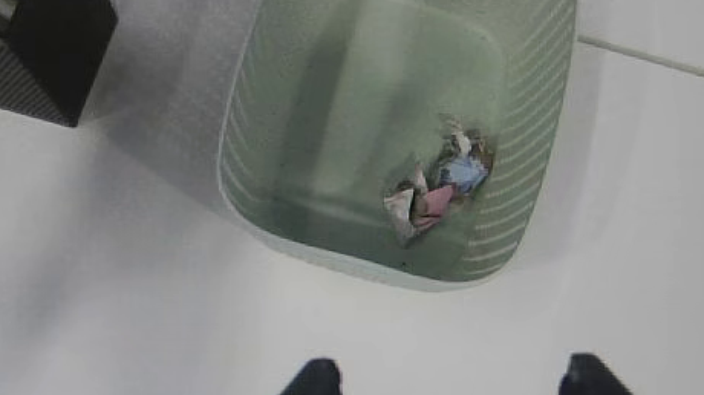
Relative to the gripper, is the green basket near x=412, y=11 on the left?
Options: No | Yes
Yes
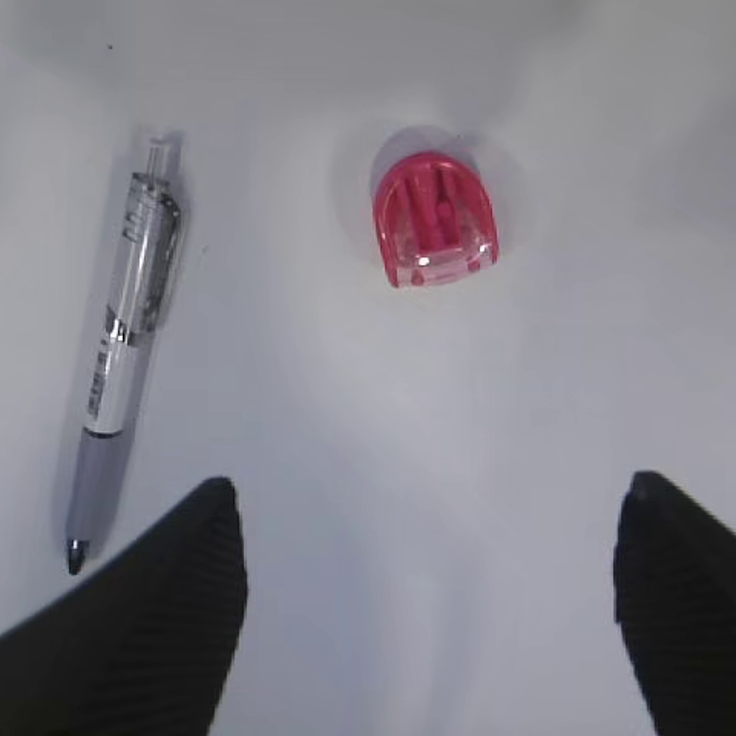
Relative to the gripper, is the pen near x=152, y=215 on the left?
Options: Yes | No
Yes
